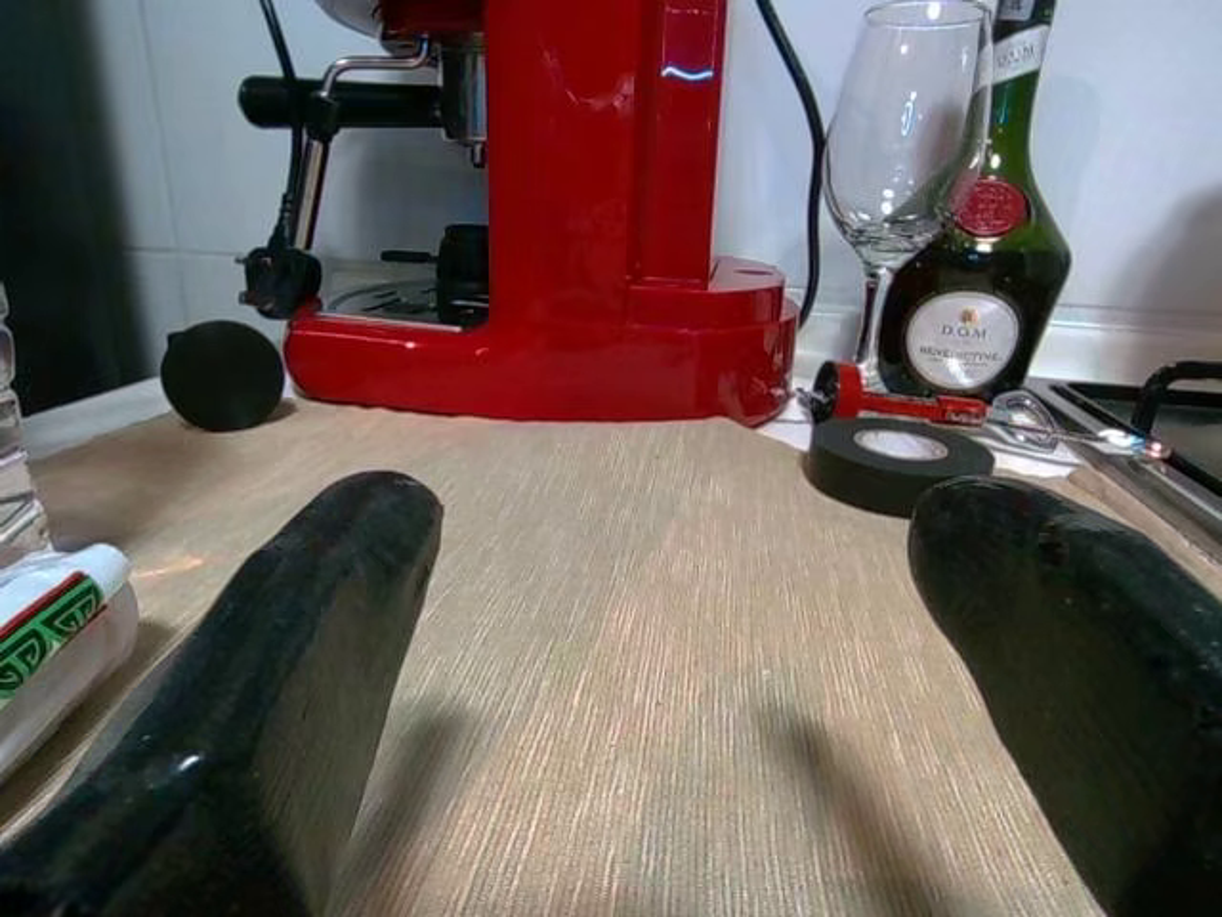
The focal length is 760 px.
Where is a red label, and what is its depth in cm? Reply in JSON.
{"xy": [995, 209], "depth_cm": 38.5}
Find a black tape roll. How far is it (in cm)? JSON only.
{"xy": [854, 463], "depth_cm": 28.0}
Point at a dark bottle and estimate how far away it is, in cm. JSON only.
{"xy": [969, 304], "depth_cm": 39.1}
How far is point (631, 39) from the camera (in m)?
0.313
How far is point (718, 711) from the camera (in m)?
0.167
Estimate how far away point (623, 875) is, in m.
0.128
